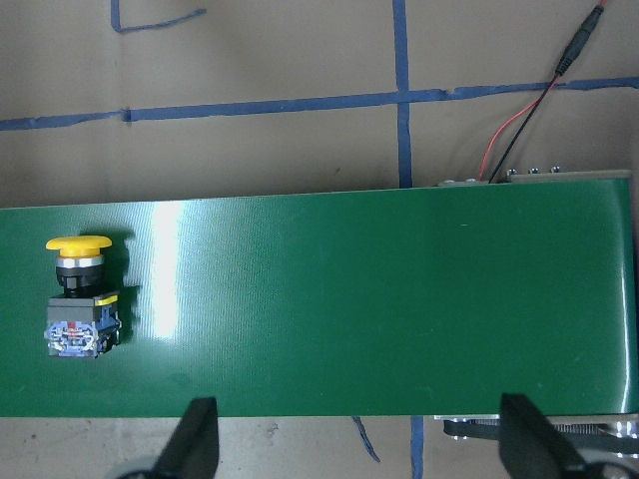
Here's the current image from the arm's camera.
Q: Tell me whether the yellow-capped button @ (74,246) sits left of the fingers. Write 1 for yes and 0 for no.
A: 1
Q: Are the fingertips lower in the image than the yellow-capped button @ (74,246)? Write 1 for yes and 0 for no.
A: 1.
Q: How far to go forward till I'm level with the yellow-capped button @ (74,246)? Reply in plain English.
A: Roughly 6 inches.
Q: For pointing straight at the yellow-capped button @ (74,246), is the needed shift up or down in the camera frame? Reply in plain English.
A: Up, as the camera sees it.
